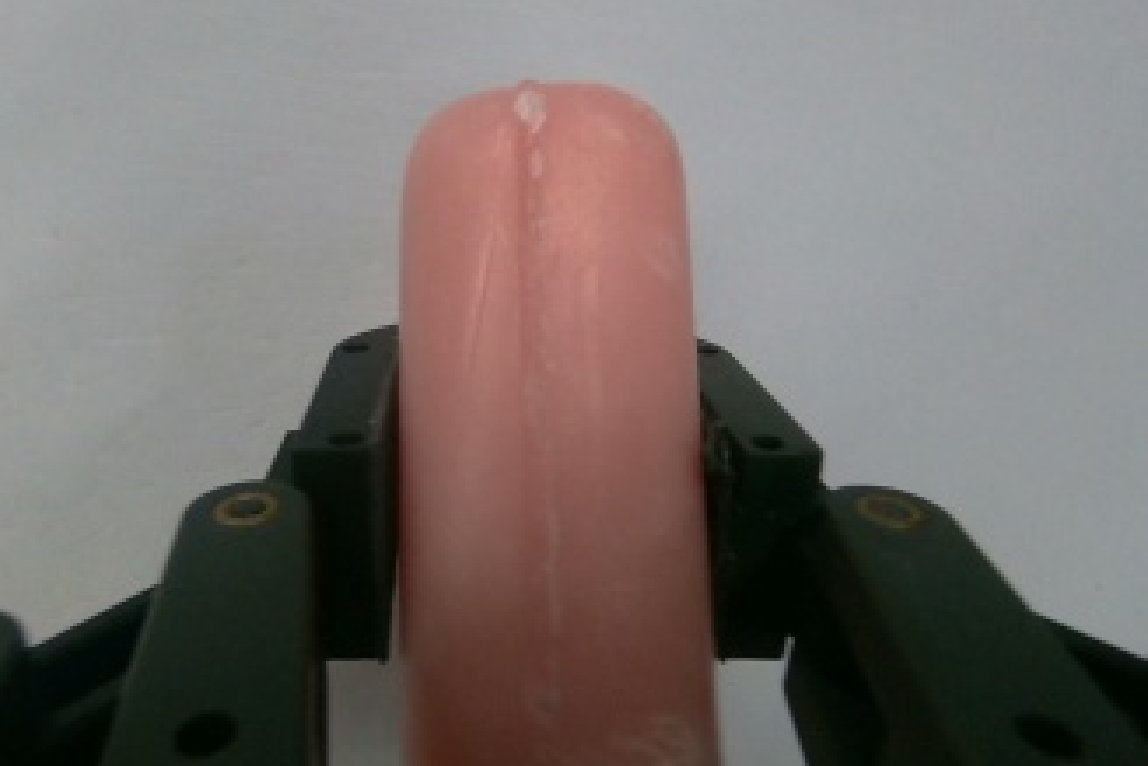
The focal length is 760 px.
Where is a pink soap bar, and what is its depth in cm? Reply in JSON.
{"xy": [554, 529], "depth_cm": 7.3}
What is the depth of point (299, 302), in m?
0.123
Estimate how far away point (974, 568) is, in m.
0.066
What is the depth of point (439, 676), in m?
0.075
